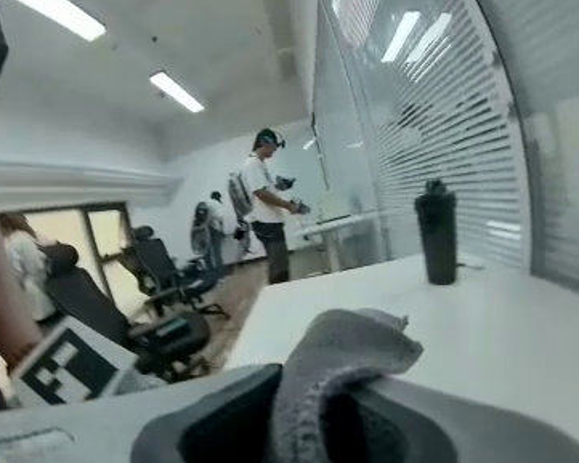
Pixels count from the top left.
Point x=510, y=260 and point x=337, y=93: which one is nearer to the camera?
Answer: point x=510, y=260
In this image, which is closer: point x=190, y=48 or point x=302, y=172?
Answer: point x=190, y=48
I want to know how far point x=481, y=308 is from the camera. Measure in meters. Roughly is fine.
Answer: around 0.3 meters
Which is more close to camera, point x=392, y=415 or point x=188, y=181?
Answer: point x=392, y=415
